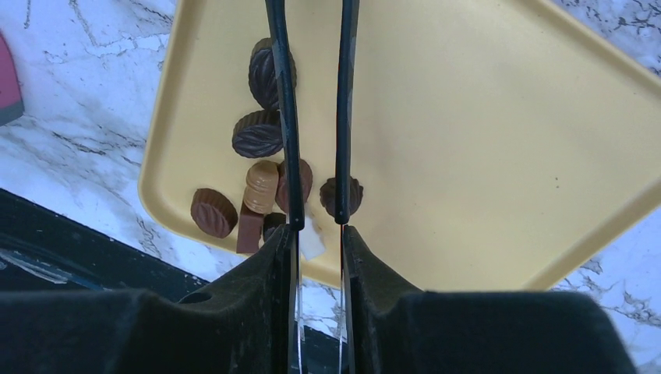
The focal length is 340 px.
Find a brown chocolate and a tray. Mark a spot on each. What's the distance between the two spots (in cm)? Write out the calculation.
Brown chocolate: pixel (263, 175), depth ≈ 20.2 cm
Tray: pixel (506, 165), depth ≈ 21.5 cm
Gap in the image plane ≈ 15.2 cm
Depth gap = 21.5 - 20.2 = 1.3 cm
Straight-line distance = √(gap in the image plane² + depth gap²) = √(15.2² + 1.3²) = 15.3 cm
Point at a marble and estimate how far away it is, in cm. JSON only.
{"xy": [88, 44], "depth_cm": 17.6}
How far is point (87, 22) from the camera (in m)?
0.170
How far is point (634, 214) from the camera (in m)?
0.227
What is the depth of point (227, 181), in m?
0.222
